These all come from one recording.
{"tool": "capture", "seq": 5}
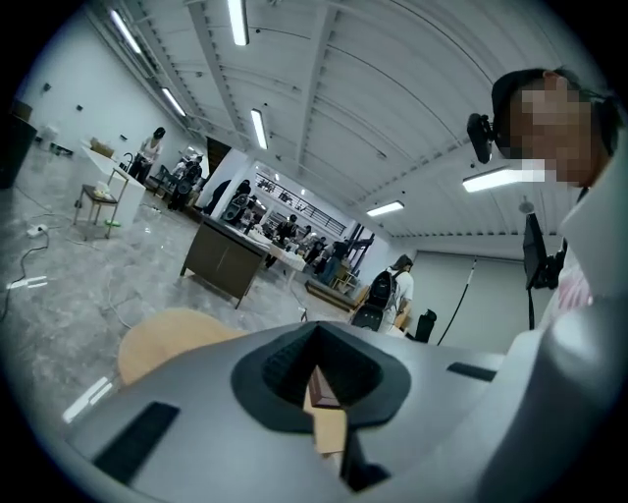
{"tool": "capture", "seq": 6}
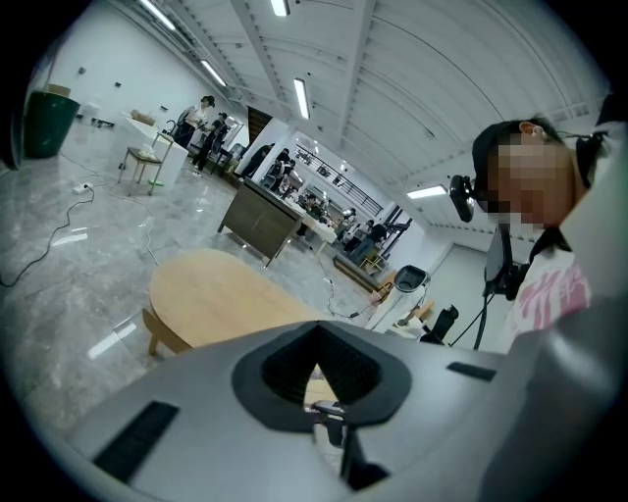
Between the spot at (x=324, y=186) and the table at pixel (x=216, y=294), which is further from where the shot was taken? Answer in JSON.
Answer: {"estimate": "spot at (x=324, y=186)"}
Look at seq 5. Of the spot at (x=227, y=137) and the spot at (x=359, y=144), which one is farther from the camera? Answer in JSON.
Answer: {"estimate": "spot at (x=227, y=137)"}
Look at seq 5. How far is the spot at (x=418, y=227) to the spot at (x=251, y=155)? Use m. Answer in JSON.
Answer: {"estimate_m": 4.9}
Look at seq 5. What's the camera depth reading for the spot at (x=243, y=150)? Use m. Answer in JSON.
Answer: {"estimate_m": 3.6}
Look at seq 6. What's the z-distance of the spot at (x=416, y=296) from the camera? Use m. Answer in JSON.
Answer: {"estimate_m": 1.4}
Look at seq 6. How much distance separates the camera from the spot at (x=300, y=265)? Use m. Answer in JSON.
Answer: {"estimate_m": 2.4}
